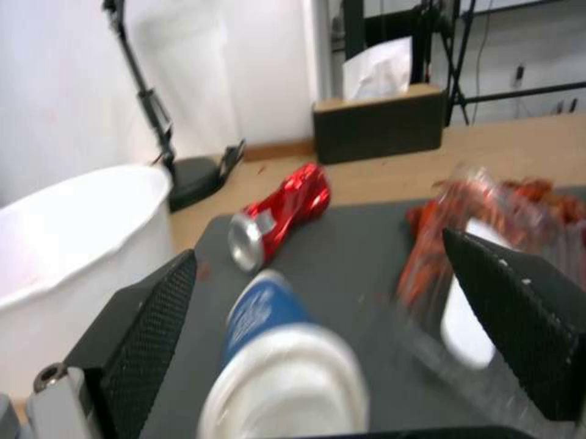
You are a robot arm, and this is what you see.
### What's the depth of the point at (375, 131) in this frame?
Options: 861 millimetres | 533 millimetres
533 millimetres

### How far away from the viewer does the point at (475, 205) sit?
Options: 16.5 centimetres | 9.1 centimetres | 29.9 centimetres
29.9 centimetres

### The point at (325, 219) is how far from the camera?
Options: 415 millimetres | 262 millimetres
415 millimetres

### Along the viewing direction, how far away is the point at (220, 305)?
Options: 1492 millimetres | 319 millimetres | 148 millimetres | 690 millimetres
319 millimetres

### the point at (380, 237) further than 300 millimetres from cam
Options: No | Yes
Yes

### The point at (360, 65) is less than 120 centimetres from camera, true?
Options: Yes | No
Yes

